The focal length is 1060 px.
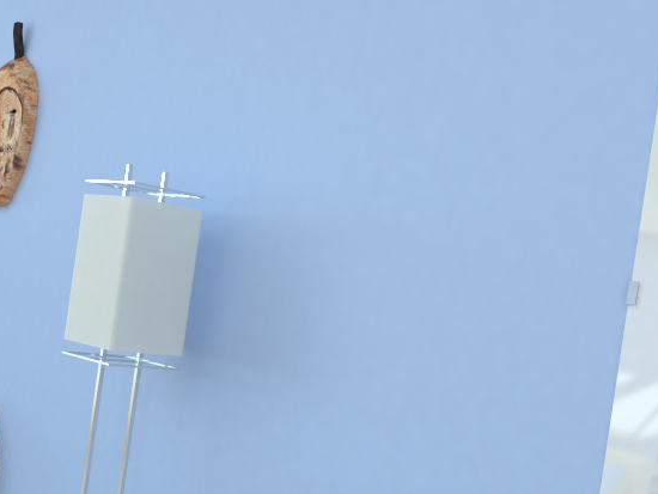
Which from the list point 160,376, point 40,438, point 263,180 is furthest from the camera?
point 40,438

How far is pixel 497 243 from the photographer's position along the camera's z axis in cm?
173

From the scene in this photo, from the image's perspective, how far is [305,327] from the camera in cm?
201

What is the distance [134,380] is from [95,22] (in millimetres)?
1008

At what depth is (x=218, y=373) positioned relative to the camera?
2169 mm

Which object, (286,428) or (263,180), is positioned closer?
(286,428)

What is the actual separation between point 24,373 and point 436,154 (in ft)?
4.59

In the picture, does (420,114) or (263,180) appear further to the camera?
(263,180)

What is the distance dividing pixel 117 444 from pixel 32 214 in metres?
0.74

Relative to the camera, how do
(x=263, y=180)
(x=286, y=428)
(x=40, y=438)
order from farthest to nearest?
(x=40, y=438), (x=263, y=180), (x=286, y=428)

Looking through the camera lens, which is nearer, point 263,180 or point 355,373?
point 355,373

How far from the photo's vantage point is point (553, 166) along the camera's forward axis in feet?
5.50

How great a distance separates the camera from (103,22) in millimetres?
2656

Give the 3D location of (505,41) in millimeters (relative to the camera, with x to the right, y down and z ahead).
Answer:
(286, -334, 1773)

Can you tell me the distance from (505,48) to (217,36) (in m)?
0.77

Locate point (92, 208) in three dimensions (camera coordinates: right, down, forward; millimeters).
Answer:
(-477, -77, 2124)

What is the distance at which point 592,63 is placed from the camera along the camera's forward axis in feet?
5.42

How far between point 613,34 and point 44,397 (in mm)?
1669

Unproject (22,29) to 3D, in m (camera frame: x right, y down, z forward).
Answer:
(-0.85, -0.60, 2.91)

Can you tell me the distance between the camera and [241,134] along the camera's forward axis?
2.22 metres

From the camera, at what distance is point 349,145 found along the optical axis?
6.53 feet

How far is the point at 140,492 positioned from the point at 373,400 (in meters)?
0.72

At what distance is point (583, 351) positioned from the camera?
1.59 meters
